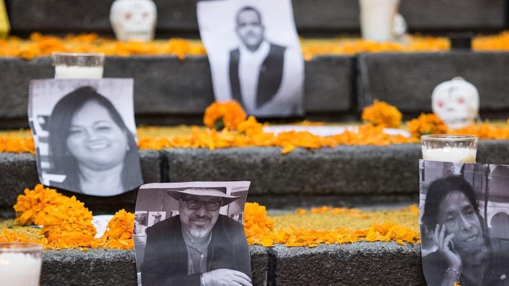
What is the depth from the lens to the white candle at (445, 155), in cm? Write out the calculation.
Edge pixels: (422, 153), (476, 155)
True size across the line of sight ≈ 13.7 cm
Apparent size = √((476 − 422)² + (155 − 153)²) = 54 px
Focal length ≈ 1470 px
Depth = focal length × true size / apparent size = 1470 × 13.7 / 54 = 372.9 cm
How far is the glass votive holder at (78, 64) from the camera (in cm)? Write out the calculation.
Edge pixels: (52, 64), (103, 64)
True size across the line of sight ≈ 15.4 cm
Apparent size = 103 − 52 = 51 px
Depth = focal length × true size / apparent size = 1470 × 15.4 / 51 = 443.9 cm
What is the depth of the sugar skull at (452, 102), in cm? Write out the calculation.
Edge pixels: (455, 77), (455, 129)
True size across the line of sight ≈ 18.7 cm
Apparent size = 129 − 77 = 52 px
Depth = focal length × true size / apparent size = 1470 × 18.7 / 52 = 528.6 cm
